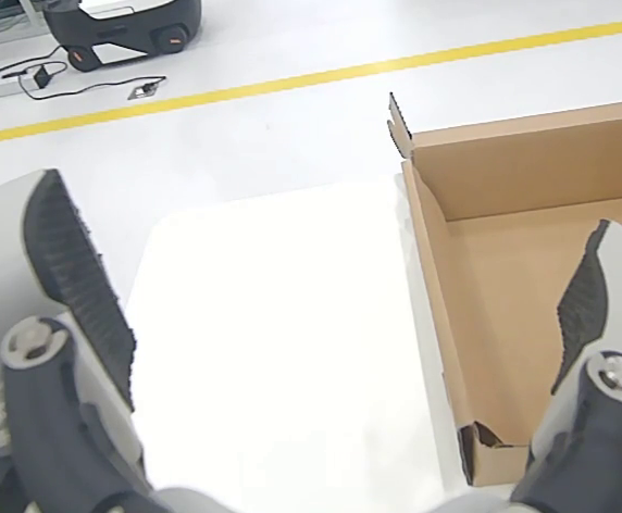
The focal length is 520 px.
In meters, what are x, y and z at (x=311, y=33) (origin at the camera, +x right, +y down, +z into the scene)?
(0.002, -1.024, 2.295)

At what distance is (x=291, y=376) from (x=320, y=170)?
1.32 meters

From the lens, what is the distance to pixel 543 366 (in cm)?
31.9

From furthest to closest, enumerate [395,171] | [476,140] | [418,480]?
[395,171] → [476,140] → [418,480]

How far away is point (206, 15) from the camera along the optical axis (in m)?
2.68

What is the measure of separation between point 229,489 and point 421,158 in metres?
0.26

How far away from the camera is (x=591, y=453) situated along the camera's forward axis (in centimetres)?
7.3

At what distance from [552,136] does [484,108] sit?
55.47 inches

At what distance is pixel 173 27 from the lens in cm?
236.9

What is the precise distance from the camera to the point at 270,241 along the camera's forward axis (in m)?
0.45

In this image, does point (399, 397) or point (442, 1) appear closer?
point (399, 397)

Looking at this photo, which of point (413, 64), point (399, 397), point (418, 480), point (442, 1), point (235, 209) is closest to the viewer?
point (418, 480)

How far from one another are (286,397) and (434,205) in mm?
176

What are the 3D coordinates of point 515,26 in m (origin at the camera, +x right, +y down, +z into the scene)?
(0.843, -0.940, 2.011)

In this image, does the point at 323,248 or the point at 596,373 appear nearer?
the point at 596,373

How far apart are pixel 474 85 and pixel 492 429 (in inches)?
68.74

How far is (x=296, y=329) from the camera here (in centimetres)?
38.6

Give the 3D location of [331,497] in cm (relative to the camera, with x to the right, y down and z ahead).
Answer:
(1.1, 13.4, 30.3)

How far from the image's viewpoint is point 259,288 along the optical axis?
42.0 centimetres

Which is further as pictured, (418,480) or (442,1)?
(442,1)

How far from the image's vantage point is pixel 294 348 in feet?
1.23

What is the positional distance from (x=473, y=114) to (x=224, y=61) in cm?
118.5

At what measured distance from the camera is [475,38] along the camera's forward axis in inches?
78.77
